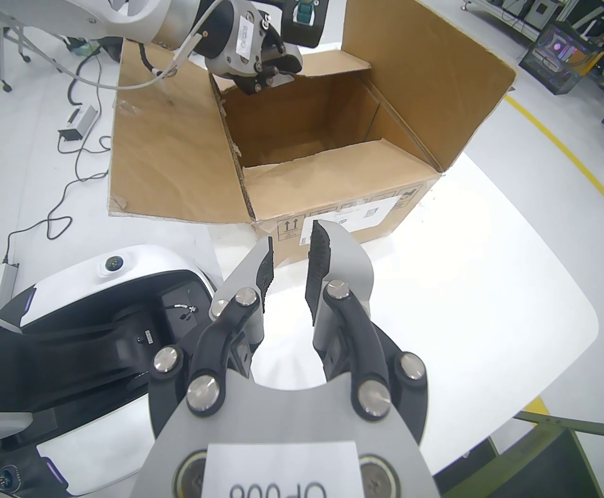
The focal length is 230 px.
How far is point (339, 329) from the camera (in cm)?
7.9
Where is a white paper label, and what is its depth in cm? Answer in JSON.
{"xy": [246, 28], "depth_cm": 21.7}
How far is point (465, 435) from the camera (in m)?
0.28
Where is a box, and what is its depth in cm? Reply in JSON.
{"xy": [390, 111], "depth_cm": 30.8}
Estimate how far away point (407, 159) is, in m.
0.28
